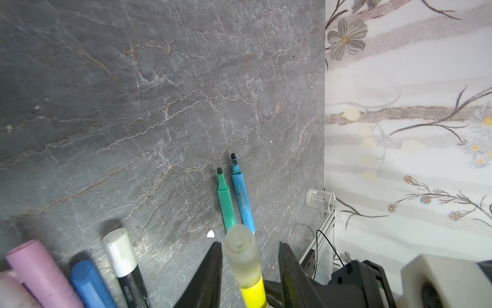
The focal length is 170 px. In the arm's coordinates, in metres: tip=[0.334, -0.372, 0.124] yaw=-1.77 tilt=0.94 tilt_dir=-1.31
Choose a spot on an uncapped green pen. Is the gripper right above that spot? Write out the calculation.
Uncapped green pen: at (225, 202)
Spot straight below the gripper: (159, 202)
Offset right in the picture ~ 0.071 m
Offset up in the picture ~ -0.017 m
Picture right, in the arm's axes = (cos(yaw), sin(yaw)) = (cos(-1.77), sin(-1.77)) = (-0.198, -0.980)
Picture up, in the arm's axes = (-sin(yaw), cos(yaw)) = (0.980, -0.198)
Move = offset right * picture right + offset up * picture up = 0.071 * (-0.198, -0.980) + (-0.017) * (0.980, -0.198) = (-0.031, -0.066) m
New position = tip + move = (0.334, -0.372) + (-0.031, -0.066) = (0.303, -0.438) m
Length of the move = sqrt((-0.031)**2 + (-0.066)**2) = 0.073 m
Lined up (within 0.02 m)? 0.073 >= 0.02, so no
